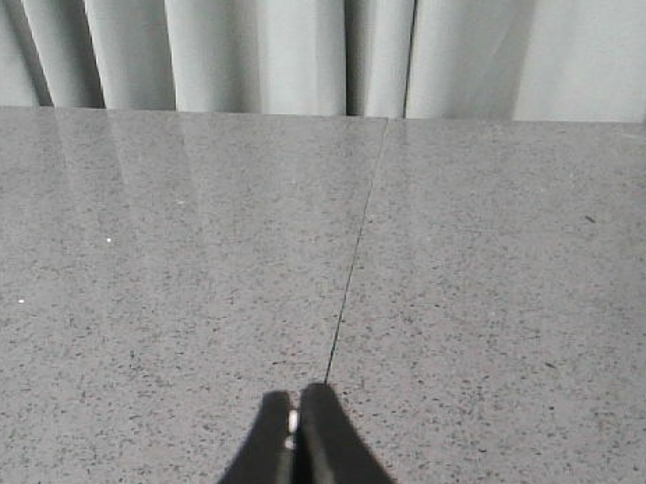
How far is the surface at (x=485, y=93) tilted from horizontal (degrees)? 88
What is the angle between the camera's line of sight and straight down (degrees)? 58
